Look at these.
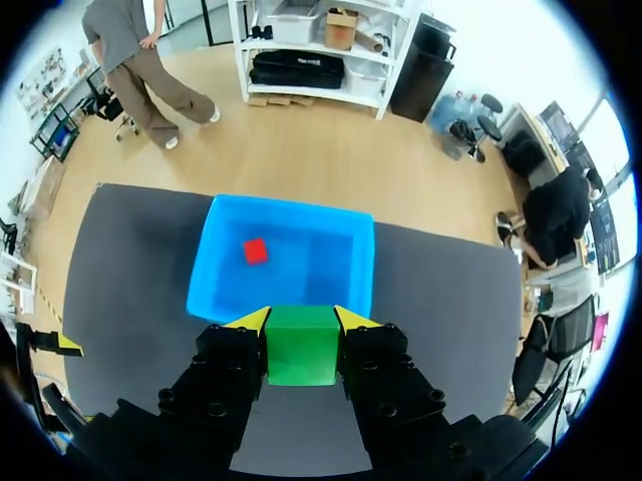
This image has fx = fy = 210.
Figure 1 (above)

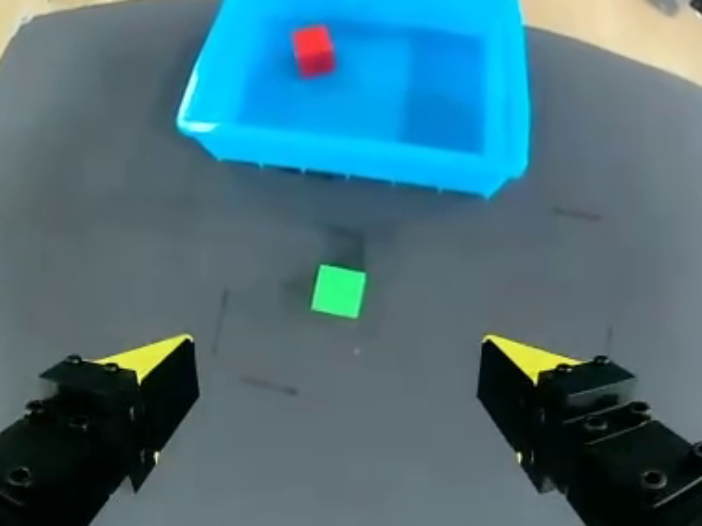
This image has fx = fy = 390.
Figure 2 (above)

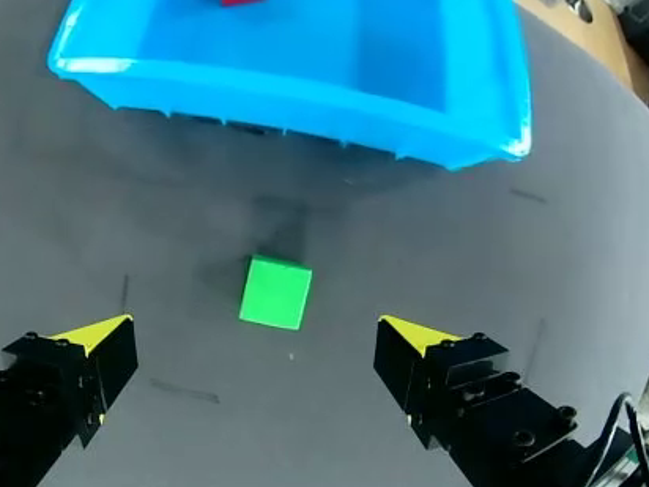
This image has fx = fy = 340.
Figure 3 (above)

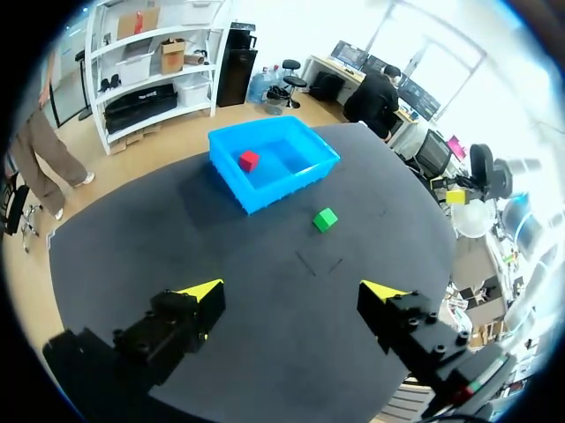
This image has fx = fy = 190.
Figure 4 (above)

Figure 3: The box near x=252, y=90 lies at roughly 11 cm from the camera.
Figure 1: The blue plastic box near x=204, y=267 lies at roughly 25 cm from the camera.
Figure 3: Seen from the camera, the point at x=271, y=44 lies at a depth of 17 cm.
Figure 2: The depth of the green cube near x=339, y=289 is 25 cm.
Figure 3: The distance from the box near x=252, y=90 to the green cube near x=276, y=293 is 9 cm.
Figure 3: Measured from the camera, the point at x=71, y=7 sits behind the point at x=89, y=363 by 3 cm.
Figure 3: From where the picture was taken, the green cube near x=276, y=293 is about 15 cm away.
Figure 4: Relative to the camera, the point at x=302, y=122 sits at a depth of 40 cm.
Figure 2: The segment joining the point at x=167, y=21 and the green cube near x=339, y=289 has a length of 34 cm.
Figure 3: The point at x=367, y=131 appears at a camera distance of 16 cm.
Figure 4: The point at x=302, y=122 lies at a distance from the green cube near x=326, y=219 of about 24 cm.
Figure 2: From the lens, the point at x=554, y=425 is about 7 cm away.
